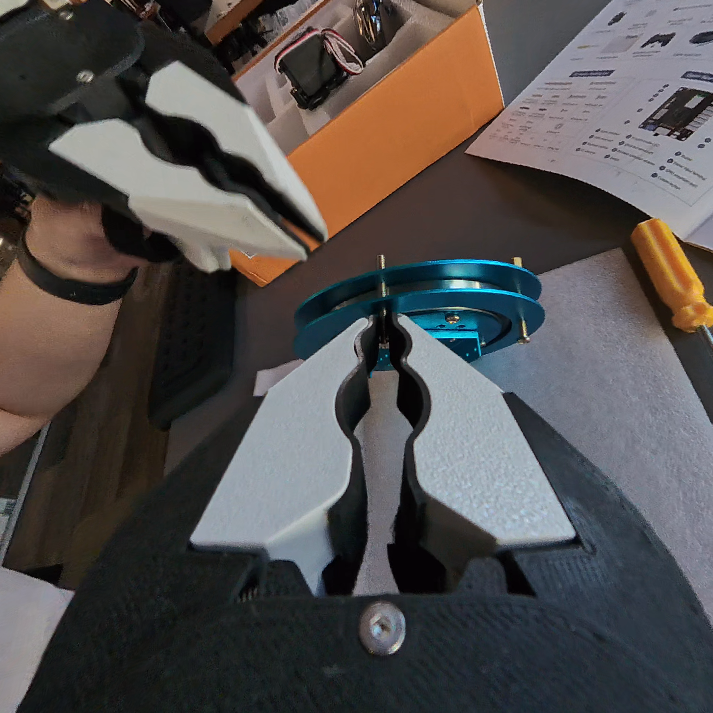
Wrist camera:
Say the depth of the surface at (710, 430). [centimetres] 15.6 cm.
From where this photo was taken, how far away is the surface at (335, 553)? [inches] 3.0 in.
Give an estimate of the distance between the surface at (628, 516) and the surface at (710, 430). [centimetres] 13.9 cm.
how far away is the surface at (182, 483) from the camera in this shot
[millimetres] 77 mm.
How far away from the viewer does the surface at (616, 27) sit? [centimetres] 29.3 cm.
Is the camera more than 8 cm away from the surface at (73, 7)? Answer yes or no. Yes.
